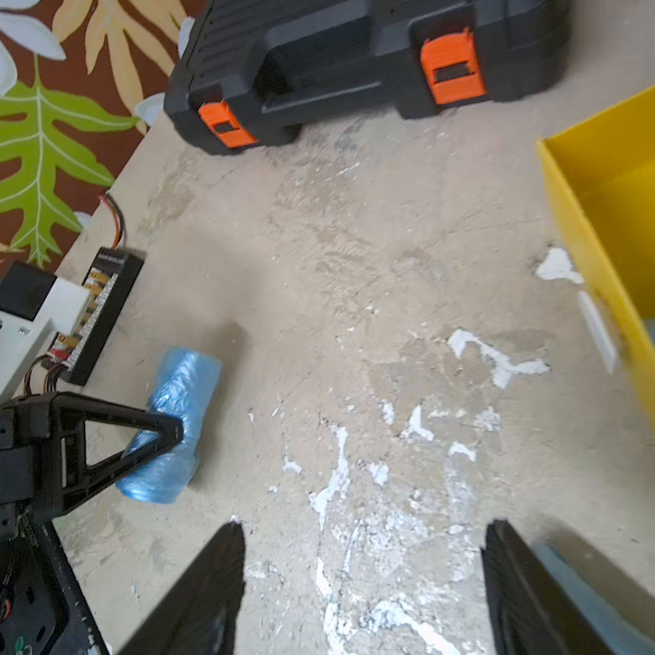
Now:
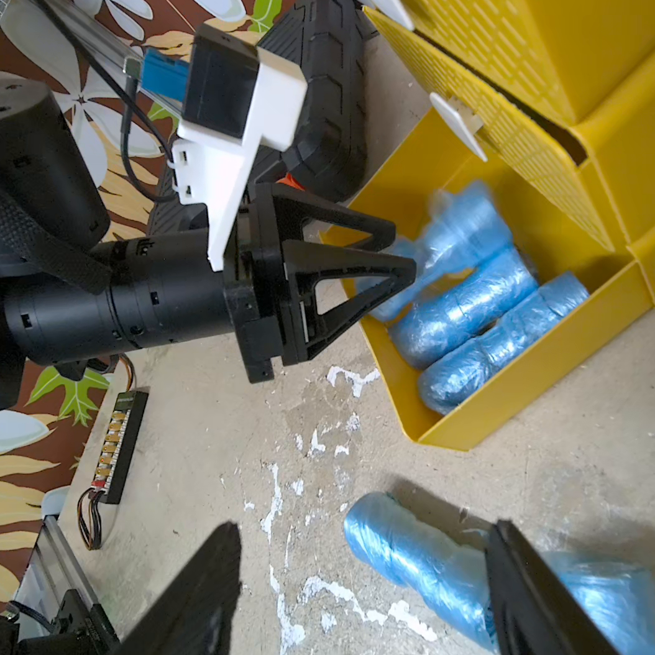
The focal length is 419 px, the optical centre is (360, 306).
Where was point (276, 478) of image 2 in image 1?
[342, 446]
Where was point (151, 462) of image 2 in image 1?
[140, 352]
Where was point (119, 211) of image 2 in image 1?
[137, 1]
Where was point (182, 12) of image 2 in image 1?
out of view
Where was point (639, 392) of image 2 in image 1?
out of view
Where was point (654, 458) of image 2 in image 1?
out of view
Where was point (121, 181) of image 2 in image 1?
out of view
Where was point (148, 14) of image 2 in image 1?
out of view
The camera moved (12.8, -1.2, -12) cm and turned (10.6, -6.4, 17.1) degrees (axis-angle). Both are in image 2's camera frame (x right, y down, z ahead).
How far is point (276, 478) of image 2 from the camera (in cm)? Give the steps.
Match in image 1: (342, 446)
Lens distortion: small, but non-square pixels can throw off triangulation
Depth ~ 37.8 cm
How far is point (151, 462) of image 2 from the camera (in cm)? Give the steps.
Match in image 1: (140, 352)
Lens distortion: small, but non-square pixels can throw off triangulation
Depth ~ 53.4 cm
